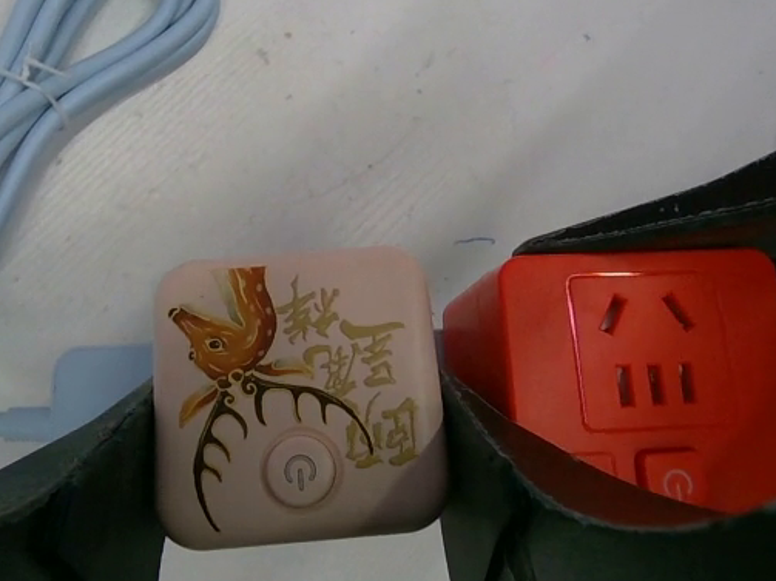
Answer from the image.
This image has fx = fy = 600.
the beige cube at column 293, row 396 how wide 0.054 m
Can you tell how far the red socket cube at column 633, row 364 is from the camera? 0.117 m
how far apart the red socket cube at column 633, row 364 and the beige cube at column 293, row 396 0.066 m
